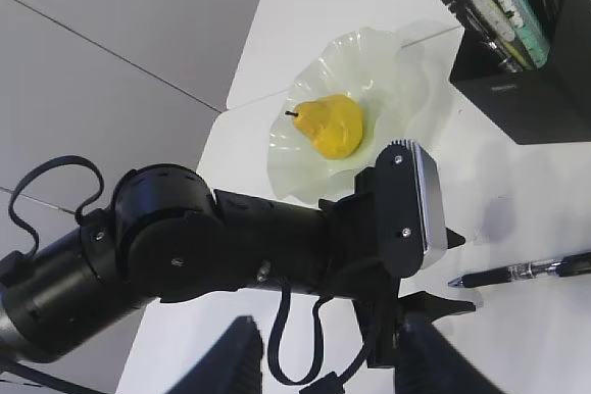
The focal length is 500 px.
<question>Determine how far the end effector tips are from the black pen holder near (561,102). No need to be exact.</question>
<answer>11 inches</answer>
